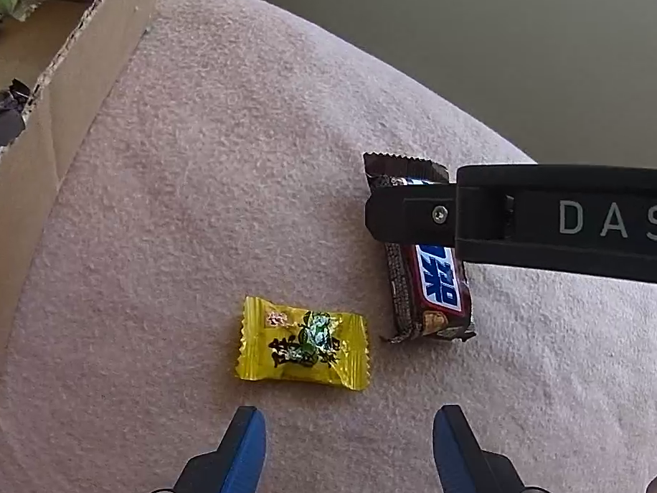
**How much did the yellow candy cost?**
Can't tell from the photo

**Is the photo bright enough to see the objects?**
Yes, the objects on the surface are well enough lit to see clearly.

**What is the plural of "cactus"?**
The plural of "cactus" is "cacti" or "cactuses".

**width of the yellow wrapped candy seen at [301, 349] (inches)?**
0.9

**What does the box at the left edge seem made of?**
Corrugated cardboard

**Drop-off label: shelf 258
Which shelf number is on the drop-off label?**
Shelf 258

